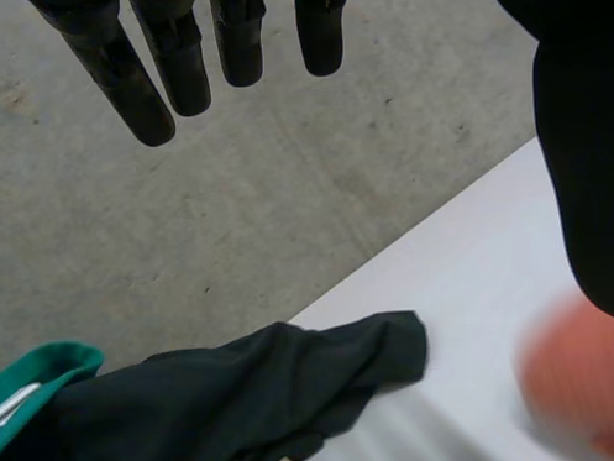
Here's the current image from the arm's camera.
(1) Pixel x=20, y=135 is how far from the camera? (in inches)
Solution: 22.4 in
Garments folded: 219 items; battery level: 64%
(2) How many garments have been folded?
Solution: 219 items
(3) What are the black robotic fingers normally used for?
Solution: Grasping and handling objects
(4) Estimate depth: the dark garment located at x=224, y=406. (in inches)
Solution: 13.8 in
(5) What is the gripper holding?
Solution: The visible black fingers don't appear to be holding anything.
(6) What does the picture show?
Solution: Black robot fingers hang over a white surface with a dark cloth item and a blurry orange-pink object, with a grey concrete-like floor beyond.
